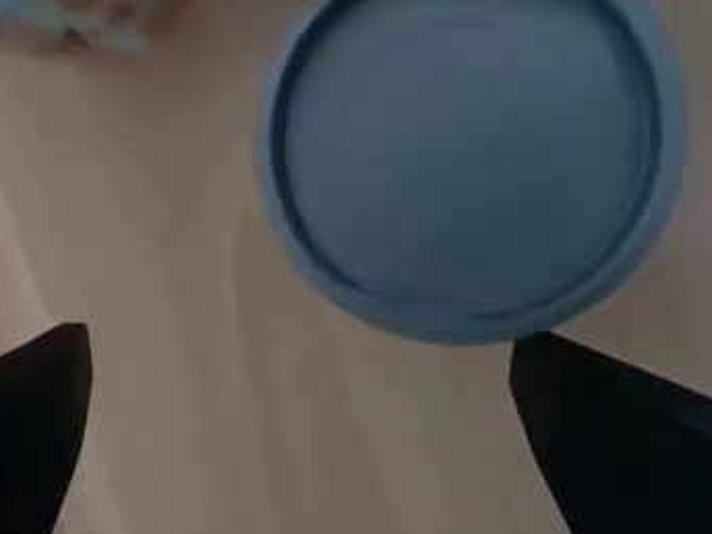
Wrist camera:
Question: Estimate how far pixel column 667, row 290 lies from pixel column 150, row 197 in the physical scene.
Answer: 0.12 metres.

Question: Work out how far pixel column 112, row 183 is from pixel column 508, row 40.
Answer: 0.12 metres.

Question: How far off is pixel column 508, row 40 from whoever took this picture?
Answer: 0.09 metres.

